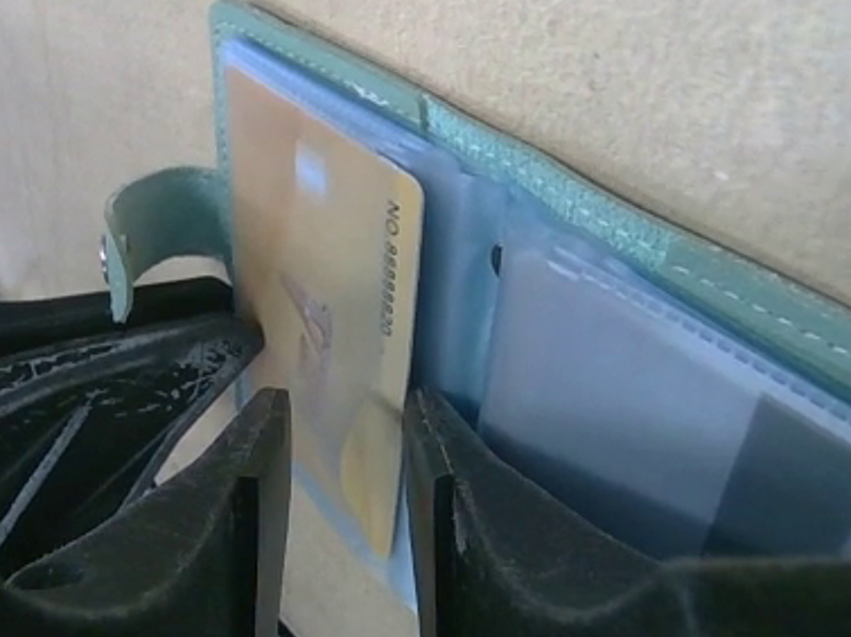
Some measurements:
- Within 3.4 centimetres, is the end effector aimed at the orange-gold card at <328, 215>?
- yes
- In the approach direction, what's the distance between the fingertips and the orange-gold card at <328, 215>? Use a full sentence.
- The axial distance from the jaws to the orange-gold card at <328, 215> is 2.9 centimetres.
